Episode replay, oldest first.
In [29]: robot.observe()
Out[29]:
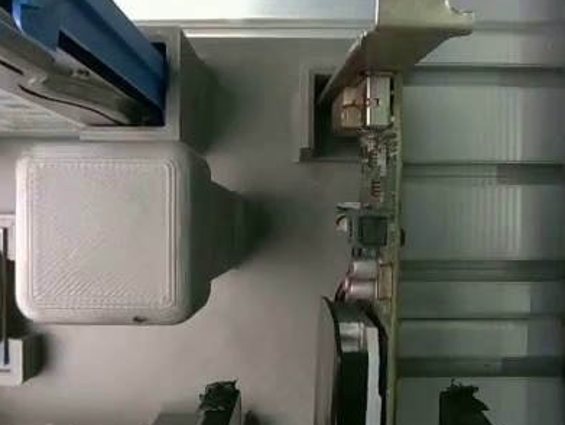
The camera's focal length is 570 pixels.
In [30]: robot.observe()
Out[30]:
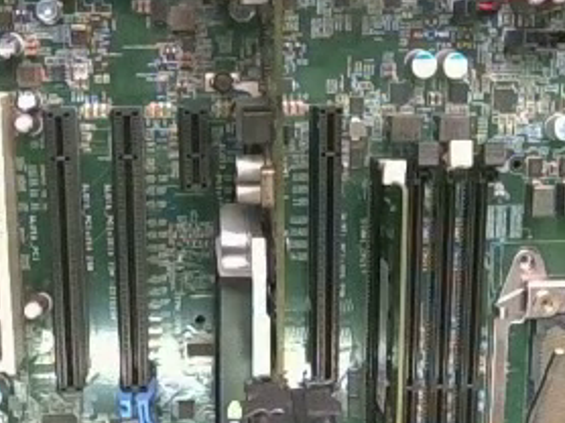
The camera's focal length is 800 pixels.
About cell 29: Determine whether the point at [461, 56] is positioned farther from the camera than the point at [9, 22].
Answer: yes
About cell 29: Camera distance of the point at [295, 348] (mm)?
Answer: 226
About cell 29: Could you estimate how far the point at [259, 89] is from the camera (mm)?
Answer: 228
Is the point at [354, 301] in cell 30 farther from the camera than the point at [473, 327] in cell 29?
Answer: yes
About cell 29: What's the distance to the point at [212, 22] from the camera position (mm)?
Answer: 236
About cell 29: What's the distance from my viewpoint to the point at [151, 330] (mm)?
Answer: 228
